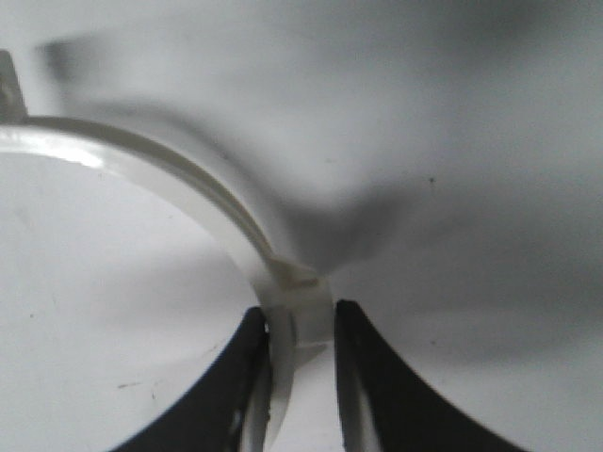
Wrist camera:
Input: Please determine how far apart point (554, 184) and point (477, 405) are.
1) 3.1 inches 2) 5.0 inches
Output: 1
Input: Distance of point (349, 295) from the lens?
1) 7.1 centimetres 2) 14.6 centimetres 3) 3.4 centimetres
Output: 2
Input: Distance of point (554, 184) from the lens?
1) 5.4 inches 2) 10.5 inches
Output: 1
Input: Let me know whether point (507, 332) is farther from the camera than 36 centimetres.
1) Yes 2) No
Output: 2
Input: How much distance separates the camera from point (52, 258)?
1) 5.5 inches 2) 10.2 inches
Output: 1
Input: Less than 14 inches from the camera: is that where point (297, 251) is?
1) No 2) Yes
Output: 2
